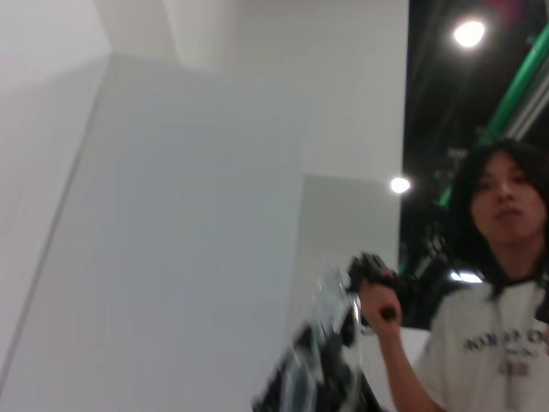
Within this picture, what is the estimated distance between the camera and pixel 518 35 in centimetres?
385.2

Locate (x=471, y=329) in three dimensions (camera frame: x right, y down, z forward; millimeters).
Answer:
(365, 230, 1054)

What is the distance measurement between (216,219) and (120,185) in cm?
17.2

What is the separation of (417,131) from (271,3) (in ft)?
8.739

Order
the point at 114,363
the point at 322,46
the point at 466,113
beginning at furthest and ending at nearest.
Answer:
the point at 466,113, the point at 322,46, the point at 114,363

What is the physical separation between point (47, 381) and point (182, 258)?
259 mm

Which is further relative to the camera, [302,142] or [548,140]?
[548,140]

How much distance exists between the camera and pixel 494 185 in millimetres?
1071

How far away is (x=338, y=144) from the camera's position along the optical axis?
214.2 cm

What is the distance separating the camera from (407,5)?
2.429 meters

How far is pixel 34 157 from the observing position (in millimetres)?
819

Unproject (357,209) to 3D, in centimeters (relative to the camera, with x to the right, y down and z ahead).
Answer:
(29.8, 1.2, 202.6)

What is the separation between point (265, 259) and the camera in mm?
920

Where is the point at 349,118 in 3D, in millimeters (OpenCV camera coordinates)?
(289, -339, 2189)

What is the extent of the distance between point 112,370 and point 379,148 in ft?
4.986

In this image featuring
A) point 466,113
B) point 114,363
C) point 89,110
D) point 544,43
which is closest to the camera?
point 114,363

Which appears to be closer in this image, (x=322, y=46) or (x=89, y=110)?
(x=89, y=110)

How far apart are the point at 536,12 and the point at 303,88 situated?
226.9cm

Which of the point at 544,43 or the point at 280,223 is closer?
the point at 280,223

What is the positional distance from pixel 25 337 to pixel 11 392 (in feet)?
0.252

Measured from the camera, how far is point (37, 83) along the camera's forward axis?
801 mm

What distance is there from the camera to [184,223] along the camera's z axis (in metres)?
0.932

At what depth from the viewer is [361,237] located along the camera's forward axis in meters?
1.983
